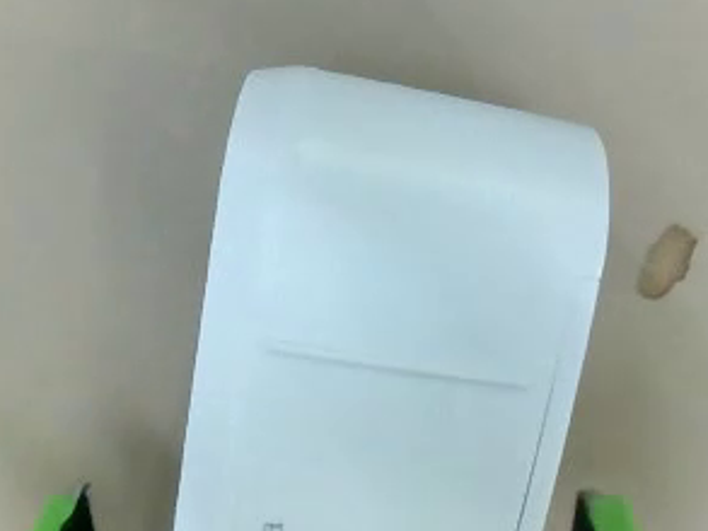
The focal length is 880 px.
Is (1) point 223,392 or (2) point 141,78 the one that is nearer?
(1) point 223,392

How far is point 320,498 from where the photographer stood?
10.5 centimetres

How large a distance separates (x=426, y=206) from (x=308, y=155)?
15 mm

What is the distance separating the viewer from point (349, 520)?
0.105 metres

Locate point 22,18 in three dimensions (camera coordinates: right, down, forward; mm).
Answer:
(-67, -51, 166)

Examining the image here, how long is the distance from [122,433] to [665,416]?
0.376 feet

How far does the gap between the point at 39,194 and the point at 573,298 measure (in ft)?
0.379

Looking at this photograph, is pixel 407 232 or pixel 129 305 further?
pixel 129 305

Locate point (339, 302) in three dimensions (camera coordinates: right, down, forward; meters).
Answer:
(-0.002, 0.004, 0.102)

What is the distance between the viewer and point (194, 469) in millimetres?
107

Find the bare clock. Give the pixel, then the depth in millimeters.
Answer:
(380,438), 104 millimeters

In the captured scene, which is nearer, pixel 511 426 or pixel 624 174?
pixel 511 426

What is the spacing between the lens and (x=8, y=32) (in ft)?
0.546

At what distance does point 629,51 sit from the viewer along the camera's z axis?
165mm

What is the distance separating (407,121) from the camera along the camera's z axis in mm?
104

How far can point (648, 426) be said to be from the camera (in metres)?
0.176

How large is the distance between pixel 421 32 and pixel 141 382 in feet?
0.297

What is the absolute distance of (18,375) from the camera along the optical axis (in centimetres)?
17.7
